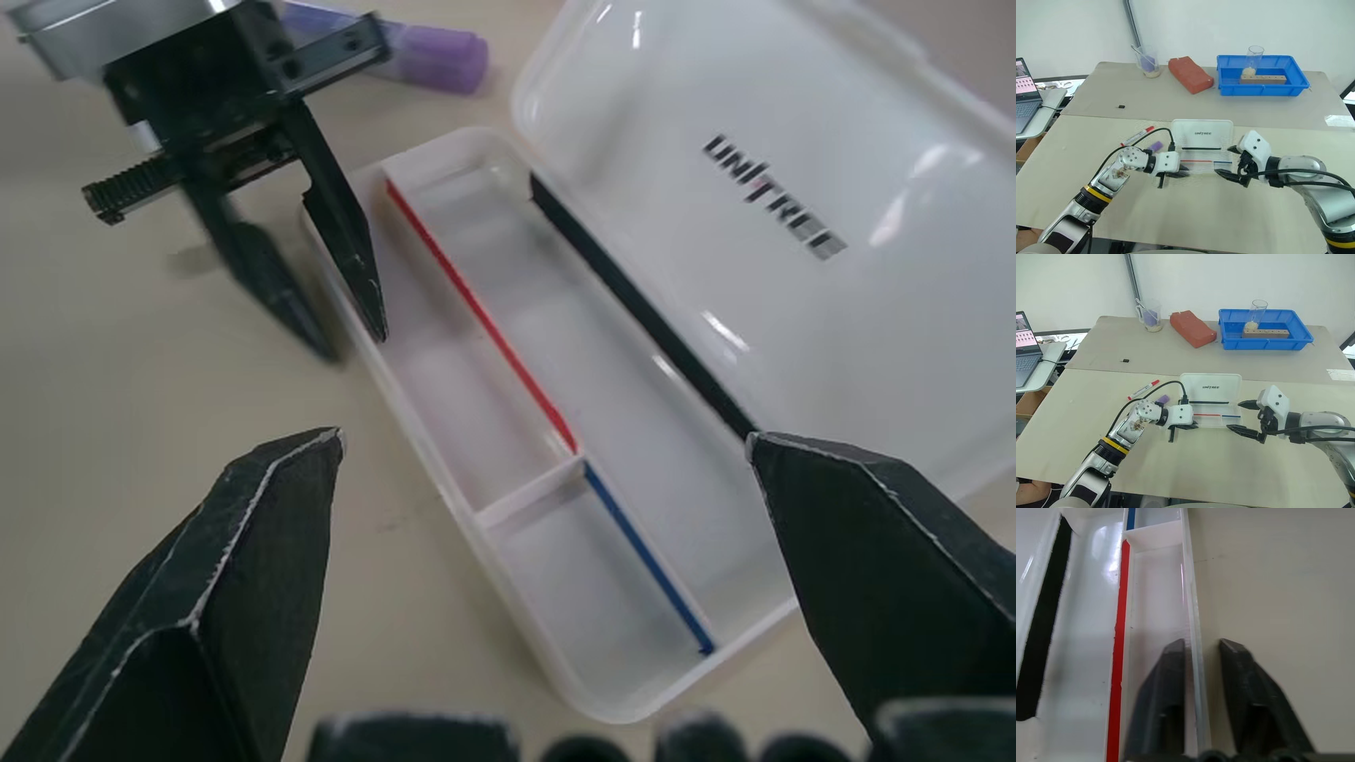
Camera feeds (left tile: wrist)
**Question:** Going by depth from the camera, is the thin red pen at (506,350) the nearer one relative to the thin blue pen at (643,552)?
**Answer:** no

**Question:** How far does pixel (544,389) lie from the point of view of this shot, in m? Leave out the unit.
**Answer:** 0.202

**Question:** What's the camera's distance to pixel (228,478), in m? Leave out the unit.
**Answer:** 0.074

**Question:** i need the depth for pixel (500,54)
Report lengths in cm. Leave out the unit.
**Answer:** 29.1

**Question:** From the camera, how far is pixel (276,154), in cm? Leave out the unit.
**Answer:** 20.5

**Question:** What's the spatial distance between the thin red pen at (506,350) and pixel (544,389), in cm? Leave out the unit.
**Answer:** 1.8

